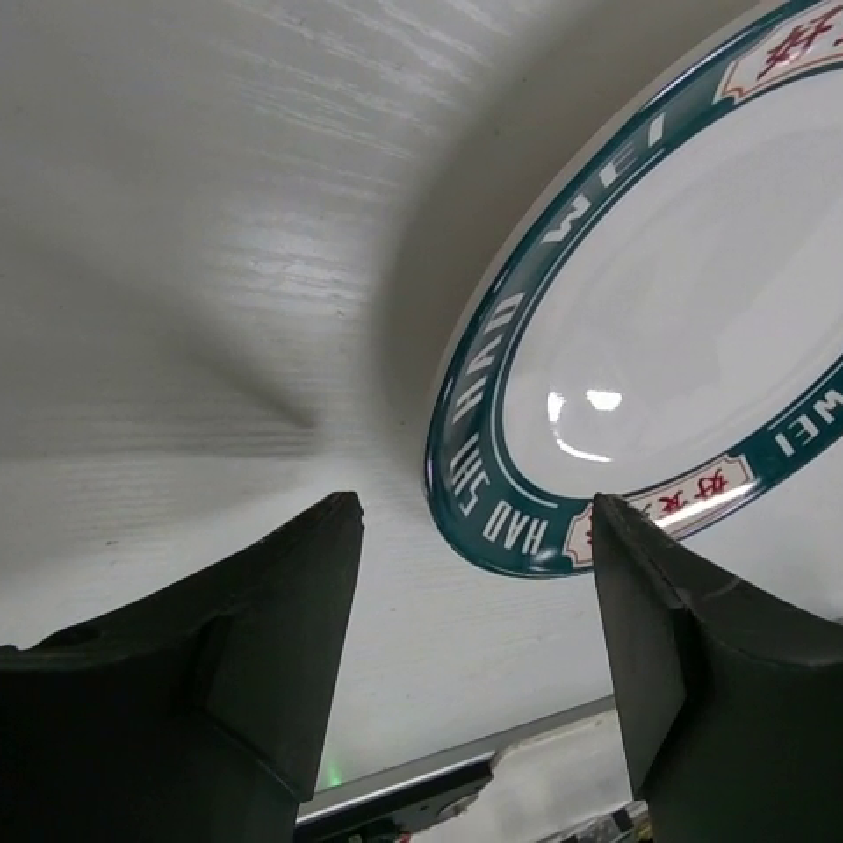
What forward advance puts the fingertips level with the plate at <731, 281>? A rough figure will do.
0.05 m.
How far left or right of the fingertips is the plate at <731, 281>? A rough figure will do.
Right 0.06 m.
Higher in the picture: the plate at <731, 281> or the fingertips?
The plate at <731, 281>.
